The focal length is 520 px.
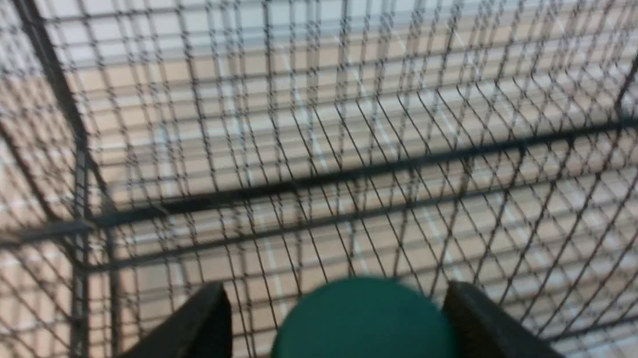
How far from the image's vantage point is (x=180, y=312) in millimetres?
98

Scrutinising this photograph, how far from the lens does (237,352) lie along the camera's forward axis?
0.257m

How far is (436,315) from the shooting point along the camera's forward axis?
4.11 inches

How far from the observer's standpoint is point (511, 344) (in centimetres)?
8.5

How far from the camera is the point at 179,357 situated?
3.23 inches

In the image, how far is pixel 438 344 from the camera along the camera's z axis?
0.326ft

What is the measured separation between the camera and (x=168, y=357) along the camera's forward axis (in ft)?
0.269

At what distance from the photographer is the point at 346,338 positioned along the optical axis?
0.099 m

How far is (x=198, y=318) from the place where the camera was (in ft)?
0.312
